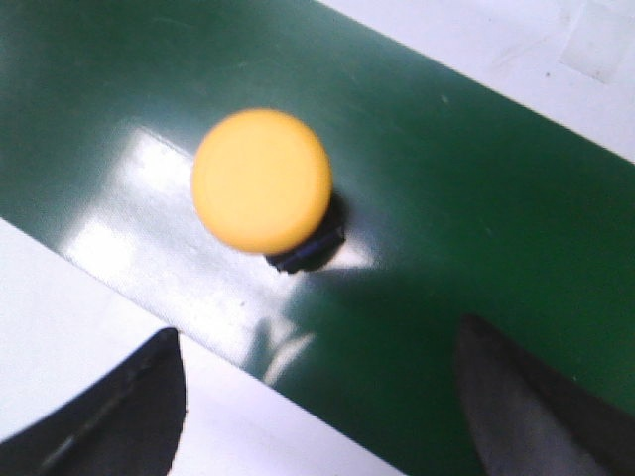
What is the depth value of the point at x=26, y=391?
approx. 27.2 centimeters
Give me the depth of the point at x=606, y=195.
approx. 19.3 centimeters
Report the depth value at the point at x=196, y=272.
approx. 20.1 centimeters
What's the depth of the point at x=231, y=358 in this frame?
approx. 19.7 centimeters
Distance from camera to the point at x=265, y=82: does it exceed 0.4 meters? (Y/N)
N
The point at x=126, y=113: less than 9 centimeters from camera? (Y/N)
N
